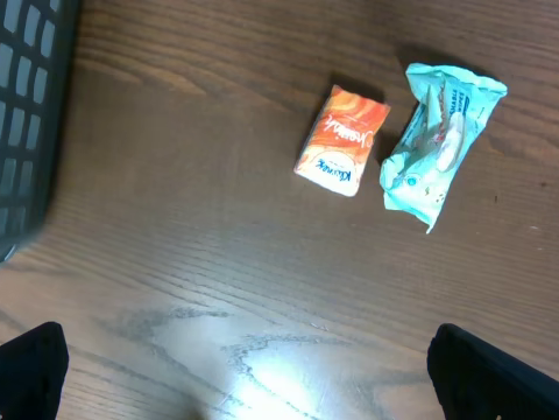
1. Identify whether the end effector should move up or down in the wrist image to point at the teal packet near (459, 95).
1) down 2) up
2)
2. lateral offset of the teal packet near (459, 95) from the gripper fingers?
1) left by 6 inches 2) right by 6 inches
2)
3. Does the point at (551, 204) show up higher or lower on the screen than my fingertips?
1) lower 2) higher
2)
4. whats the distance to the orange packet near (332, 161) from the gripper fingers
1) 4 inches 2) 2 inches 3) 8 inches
3)
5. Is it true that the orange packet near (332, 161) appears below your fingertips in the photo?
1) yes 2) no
2)
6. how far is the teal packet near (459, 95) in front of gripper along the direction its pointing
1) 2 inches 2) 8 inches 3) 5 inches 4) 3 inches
2)
